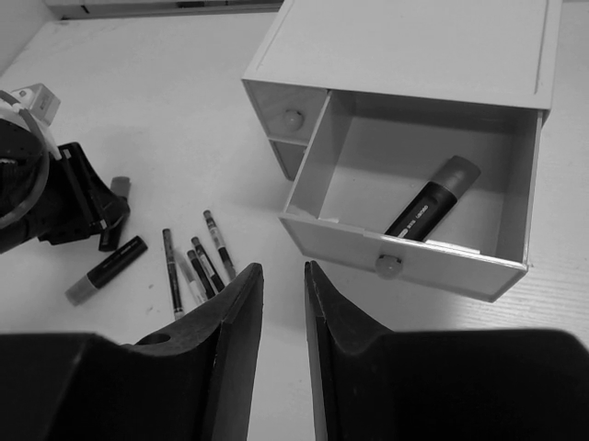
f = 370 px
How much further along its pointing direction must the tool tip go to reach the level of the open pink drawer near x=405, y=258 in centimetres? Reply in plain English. Something like 5.3 centimetres.
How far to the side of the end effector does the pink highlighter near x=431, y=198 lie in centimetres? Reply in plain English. Estimate: 11.1 centimetres to the right.
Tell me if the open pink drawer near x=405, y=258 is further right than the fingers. Yes.
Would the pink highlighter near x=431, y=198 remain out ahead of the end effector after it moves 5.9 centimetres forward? Yes.
